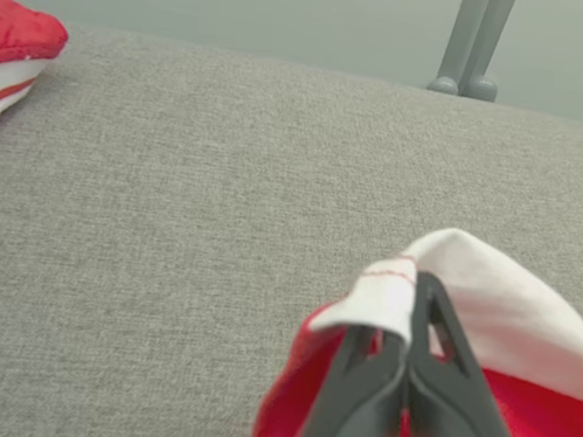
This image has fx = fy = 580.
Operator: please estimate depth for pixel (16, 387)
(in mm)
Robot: Somewhere near 154 mm.
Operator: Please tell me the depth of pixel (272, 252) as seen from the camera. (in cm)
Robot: 20 cm or so.
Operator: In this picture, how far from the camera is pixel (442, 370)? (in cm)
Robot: That's 7 cm.
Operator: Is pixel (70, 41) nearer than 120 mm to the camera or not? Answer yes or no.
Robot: no
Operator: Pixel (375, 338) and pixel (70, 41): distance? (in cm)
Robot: About 27 cm.
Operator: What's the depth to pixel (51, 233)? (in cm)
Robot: 19 cm.
